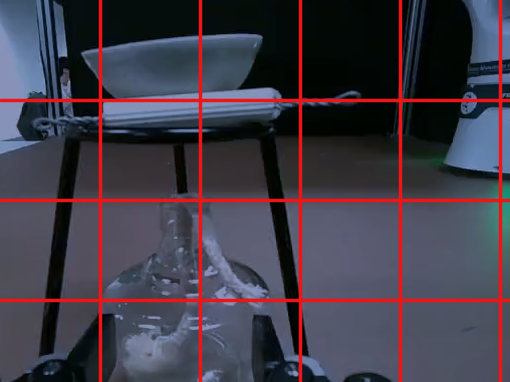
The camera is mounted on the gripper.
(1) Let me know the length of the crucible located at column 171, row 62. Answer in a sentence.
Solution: Based on the photo, the length of the crucible located at column 171, row 62 is estimated at 55mm.
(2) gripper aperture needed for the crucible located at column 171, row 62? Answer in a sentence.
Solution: The true width of the crucible located at column 171, row 62 is 16mm.
